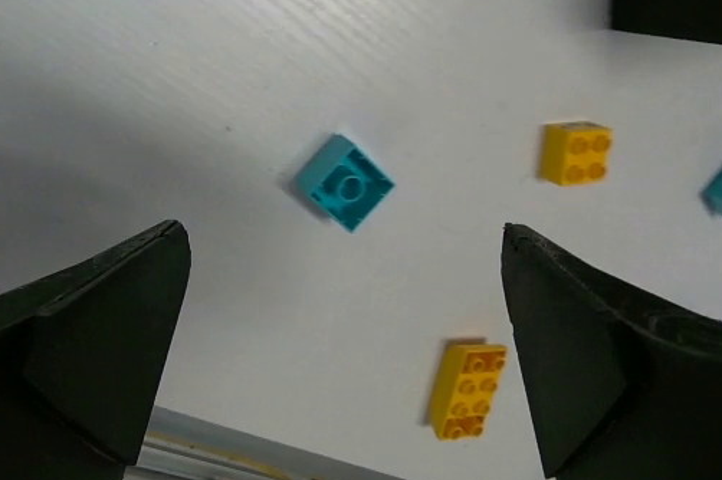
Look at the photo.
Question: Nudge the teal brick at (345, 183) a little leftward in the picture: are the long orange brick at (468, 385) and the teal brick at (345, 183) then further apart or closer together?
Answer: Further apart

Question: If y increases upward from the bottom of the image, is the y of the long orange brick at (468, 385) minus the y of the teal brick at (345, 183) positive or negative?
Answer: Negative

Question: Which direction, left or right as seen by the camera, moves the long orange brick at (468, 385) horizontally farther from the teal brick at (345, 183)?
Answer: Right

